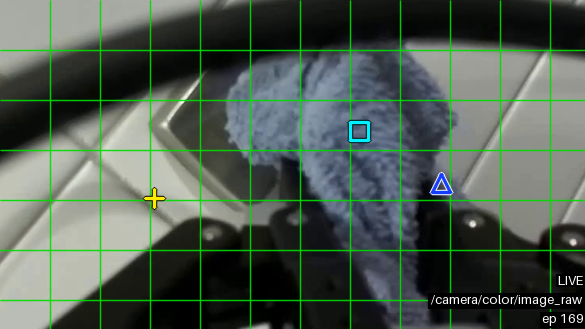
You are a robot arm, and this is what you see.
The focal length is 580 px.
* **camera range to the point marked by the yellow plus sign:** 21.9 cm
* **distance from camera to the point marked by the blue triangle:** 15.1 cm
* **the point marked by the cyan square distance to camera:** 14.3 cm
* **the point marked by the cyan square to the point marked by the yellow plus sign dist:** 10.4 cm
